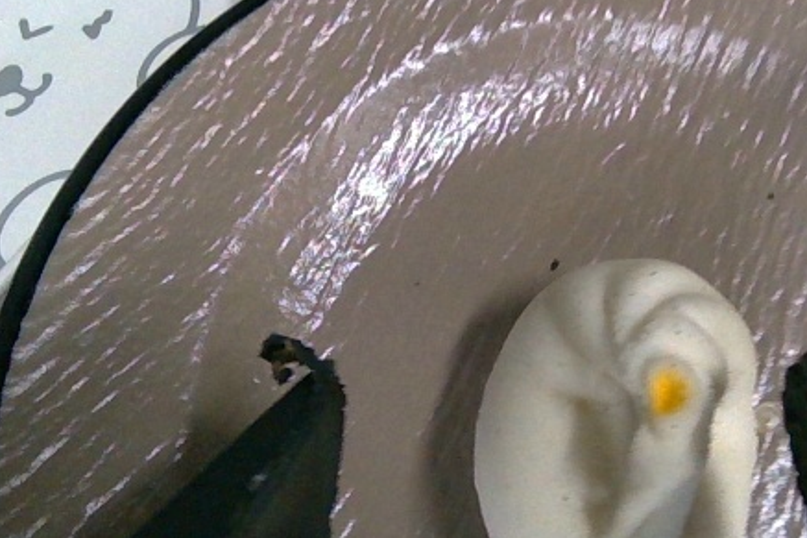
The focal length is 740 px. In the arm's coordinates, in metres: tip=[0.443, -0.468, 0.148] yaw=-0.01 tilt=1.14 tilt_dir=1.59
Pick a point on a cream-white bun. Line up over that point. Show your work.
Cream-white bun: pixel (614, 420)
Spot straight below the gripper: (554, 414)
Offset right in the image: about 0.009 m
Offset up in the image: about -0.002 m
Image right, in the arm's axes = (cos(yaw), sin(yaw)) = (cos(-0.01), sin(-0.01)) = (1.000, -0.010)
Image up, in the arm's axes = (-sin(yaw), cos(yaw)) = (0.010, 1.000)
Move = offset right * image right + offset up * image up = 0.009 * (1.000, -0.010) + (-0.002) * (0.010, 1.000) = (0.009, -0.002) m
New position = tip + move = (0.443, -0.468) + (0.009, -0.002) = (0.452, -0.470) m
Length of the move = sqrt(0.009^2 + (-0.002)^2) = 0.009 m
Lined up to begin with (within 0.02 m)? 0.009 < 0.02, so yes
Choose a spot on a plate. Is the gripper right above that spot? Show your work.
Plate: pixel (490, 100)
Spot straight below the gripper: (554, 414)
Offset right in the image: about -0.010 m
Offset up in the image: about 0.076 m
Image right, in the arm's axes = (cos(yaw), sin(yaw)) = (cos(-0.01), sin(-0.01)) = (1.000, -0.010)
Image up, in the arm's axes = (-sin(yaw), cos(yaw)) = (0.010, 1.000)
Move = offset right * image right + offset up * image up = -0.010 * (1.000, -0.010) + 0.076 * (0.010, 1.000) = (-0.009, 0.076) m
New position = tip + move = (0.443, -0.468) + (-0.009, 0.076) = (0.434, -0.392) m
Length of the move = sqrt((-0.009)^2 + 0.076^2) = 0.077 m
Lined up (within 0.02 m)? 0.077 >= 0.02, so no
